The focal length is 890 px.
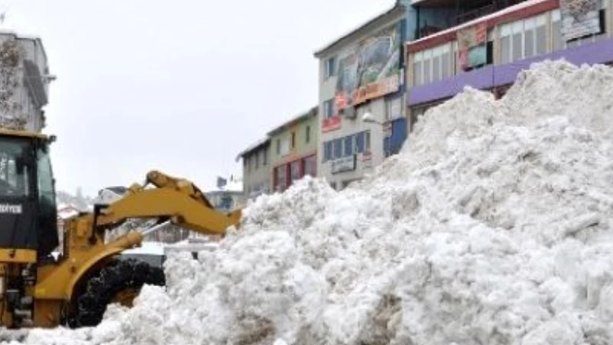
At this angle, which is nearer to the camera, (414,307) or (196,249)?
(414,307)

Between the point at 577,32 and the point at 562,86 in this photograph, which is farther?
the point at 577,32

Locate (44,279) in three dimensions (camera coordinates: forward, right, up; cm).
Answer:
(982, -290, -118)

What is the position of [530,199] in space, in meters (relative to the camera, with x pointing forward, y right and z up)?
(5.96, 1.49, -0.18)

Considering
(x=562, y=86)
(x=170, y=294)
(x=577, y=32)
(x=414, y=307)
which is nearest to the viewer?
(x=414, y=307)

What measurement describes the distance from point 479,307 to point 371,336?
644 mm

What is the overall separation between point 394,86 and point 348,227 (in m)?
35.0

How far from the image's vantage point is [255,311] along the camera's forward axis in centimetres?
546

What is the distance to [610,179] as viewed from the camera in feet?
19.9

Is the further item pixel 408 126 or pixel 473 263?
pixel 408 126

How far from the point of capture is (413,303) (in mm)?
4951

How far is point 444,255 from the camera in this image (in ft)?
16.5

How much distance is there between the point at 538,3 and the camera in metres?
32.0

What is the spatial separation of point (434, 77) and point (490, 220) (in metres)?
32.8

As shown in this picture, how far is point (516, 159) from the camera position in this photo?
6.38 metres

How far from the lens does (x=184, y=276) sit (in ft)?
21.6

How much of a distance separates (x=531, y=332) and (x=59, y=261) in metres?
6.88

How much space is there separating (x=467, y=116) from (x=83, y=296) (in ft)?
14.7

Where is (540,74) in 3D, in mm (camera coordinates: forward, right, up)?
(8301, 2167, 903)

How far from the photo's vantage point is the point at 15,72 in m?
25.4

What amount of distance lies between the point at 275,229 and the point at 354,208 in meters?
0.63

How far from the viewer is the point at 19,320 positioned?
9.68m

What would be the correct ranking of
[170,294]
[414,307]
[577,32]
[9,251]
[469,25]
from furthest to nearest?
[469,25] → [577,32] → [9,251] → [170,294] → [414,307]
